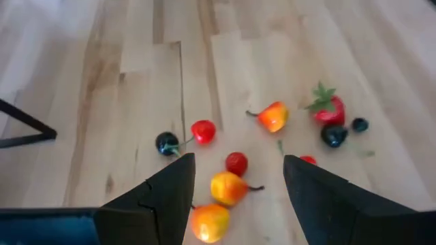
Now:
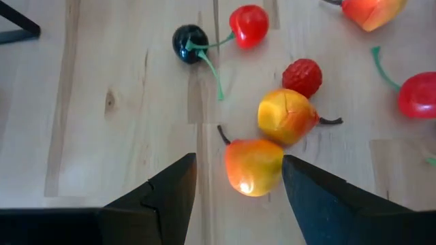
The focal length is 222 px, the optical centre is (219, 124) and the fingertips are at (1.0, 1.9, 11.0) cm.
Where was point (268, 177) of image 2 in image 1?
[219, 228]
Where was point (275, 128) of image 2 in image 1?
[221, 196]
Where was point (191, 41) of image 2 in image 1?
[167, 143]
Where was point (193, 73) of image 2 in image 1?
[169, 161]
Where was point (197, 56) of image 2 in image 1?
[171, 151]
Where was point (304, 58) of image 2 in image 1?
[235, 152]
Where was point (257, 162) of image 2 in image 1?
[211, 219]
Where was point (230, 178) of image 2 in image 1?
[194, 231]
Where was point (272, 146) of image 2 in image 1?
[221, 209]
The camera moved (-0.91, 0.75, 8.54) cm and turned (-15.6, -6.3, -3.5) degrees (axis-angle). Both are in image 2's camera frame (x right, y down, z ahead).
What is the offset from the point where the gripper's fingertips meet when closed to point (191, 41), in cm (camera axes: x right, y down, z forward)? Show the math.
In image 1: (167, 143)
Lens distortion: small
Corrected for the turn = (167, 143) rotated by (15.6, 6.3, 3.5) degrees = (193, 80)
Shift in y = 80 − 41 = 39 px
Pixels from centre = 80 − 124 = -44 px
Depth = (focal length × move down − pixels from centre × move ahead) / shift = (222 × 0.75 − (-44) × 8.54) / 39 = (166.5 − (-375.76)) / 39 = 542.26 / 39 = 13.9 cm
Right of the camera = (x − centre x) × depth / focal length = (191 − 219) × 13.9 / 222 = -1.8 cm
Down from the camera = (y − centre y) × depth / focal length = (41 − 124) × 13.9 / 222 = -5.2 cm
From the fingertips = (right, down, depth) − fingertips = (-1.8, -5.2, 13.9) − (1.0, 1.9, 11.0) = (-2.8, -7.1, 2.9) cm
Between the fingers? no
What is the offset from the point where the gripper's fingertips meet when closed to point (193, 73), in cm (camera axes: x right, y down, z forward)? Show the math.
In image 1: (169, 161)
Lens distortion: small
Corrected for the turn = (169, 161) rotated by (15.6, 6.3, 3.5) degrees = (194, 98)
Shift in y = 98 − 73 = 25 px
Pixels from centre = 98 − 124 = -26 px
Depth = (focal length × move down − pixels from centre × move ahead) / shift = (222 × 0.75 − (-26) × 8.54) / 25 = (166.5 − (-222.04)) / 25 = 388.54 / 25 = 15.5 cm
Right of the camera = (x − centre x) × depth / focal length = (193 − 219) × 15.5 / 222 = -1.8 cm
Down from the camera = (y − centre y) × depth / focal length = (73 − 124) × 15.5 / 222 = -3.6 cm
From the fingertips = (right, down, depth) − fingertips = (-1.8, -3.6, 15.5) − (1.0, 1.9, 11.0) = (-2.8, -5.5, 4.5) cm
Between the fingers? no
